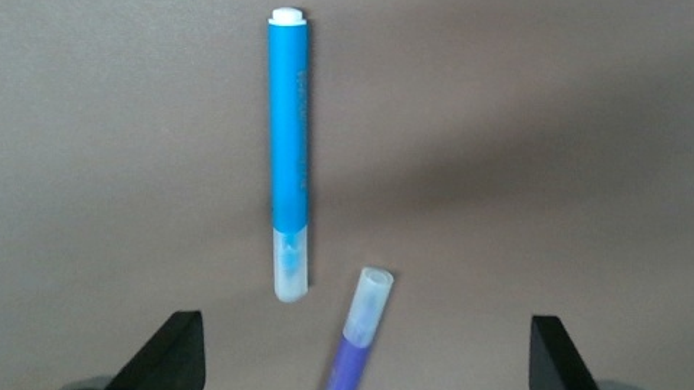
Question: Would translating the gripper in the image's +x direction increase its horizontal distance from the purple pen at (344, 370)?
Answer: Yes

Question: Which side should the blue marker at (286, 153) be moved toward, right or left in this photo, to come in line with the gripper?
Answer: Right

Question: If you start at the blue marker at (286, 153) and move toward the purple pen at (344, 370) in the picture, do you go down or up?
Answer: Down

